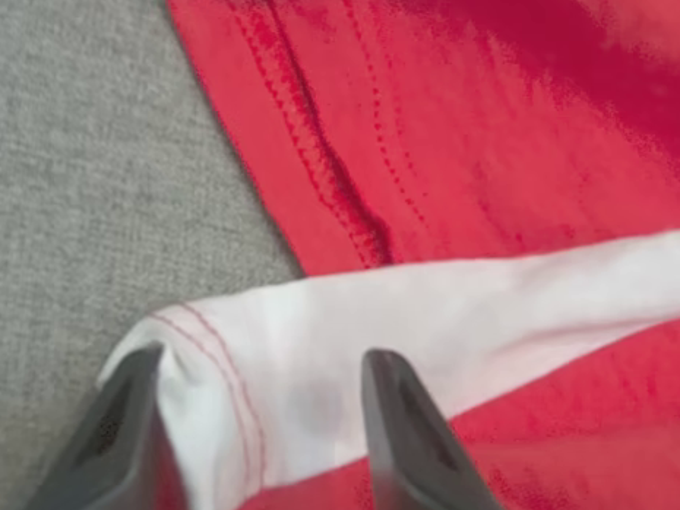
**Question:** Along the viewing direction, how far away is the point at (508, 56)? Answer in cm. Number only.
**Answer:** 14.3

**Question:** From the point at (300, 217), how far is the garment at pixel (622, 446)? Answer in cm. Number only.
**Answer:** 6.6

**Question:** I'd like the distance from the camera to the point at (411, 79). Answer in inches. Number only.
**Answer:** 5.4

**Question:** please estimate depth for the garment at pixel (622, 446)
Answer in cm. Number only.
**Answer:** 12.3

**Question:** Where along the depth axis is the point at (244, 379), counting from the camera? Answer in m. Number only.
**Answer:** 0.104

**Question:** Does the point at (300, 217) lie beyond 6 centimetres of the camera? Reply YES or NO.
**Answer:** YES

